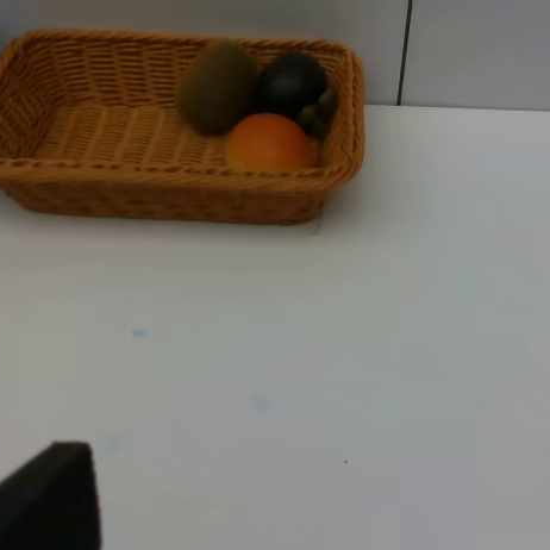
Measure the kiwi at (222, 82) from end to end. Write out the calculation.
Real size ~ 8.4 cm
Edges: (188, 122), (248, 53)
Apparent size = sqrt((248 - 188)**2 + (122 - 53)**2) = 91 px
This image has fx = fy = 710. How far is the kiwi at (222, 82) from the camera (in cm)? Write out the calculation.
Distance = focal length * real size / apparent size = 710 * 8.4 / 91 = 65.5 cm
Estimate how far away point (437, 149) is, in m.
0.69
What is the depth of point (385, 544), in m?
0.42
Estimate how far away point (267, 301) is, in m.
0.55
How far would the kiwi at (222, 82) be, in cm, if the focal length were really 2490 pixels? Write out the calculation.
Distance = focal length * real size / apparent size = 2490 * 8.4 / 91 = 229.8 cm
